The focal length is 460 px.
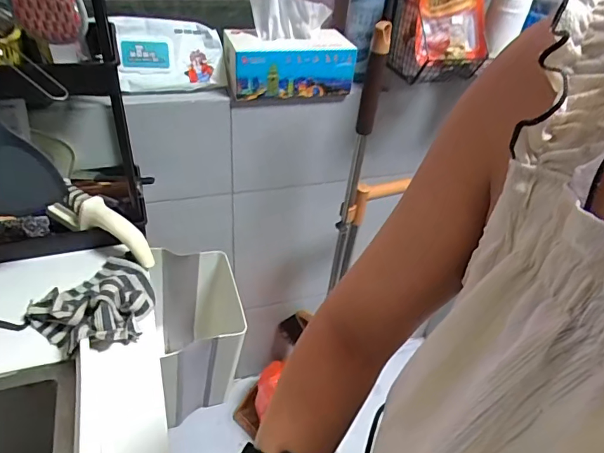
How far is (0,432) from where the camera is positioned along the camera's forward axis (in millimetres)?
609

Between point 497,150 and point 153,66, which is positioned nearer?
point 497,150

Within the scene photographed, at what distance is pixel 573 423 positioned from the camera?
0.20 meters

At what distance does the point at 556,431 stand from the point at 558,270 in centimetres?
7.2

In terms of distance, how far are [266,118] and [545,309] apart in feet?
2.33

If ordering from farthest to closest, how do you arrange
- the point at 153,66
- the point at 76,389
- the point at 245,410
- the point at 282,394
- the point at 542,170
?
the point at 245,410, the point at 153,66, the point at 76,389, the point at 282,394, the point at 542,170

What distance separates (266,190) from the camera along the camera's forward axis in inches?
39.53

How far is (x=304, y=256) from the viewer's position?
117.6 centimetres

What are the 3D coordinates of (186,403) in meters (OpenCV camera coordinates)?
(-0.204, 0.313, 0.807)

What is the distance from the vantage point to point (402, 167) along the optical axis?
1.05 meters

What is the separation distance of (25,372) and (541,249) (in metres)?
0.61

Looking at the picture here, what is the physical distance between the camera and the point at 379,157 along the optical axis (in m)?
0.98

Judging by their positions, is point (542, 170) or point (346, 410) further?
point (346, 410)

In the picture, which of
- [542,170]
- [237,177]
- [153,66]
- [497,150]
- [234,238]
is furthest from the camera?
[234,238]

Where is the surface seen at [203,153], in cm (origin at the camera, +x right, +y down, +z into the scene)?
(-19.7, -14.6, 91.7)

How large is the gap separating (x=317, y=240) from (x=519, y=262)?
0.94 m

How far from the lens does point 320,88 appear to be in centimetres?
87.6

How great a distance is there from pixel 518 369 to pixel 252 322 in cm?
109.6

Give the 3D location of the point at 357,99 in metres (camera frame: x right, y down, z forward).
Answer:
(0.114, -0.261, 0.937)

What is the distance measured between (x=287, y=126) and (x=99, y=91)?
0.36 meters

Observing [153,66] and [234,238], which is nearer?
[153,66]

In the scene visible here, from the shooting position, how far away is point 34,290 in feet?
2.30

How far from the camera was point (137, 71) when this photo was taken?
80.3 cm
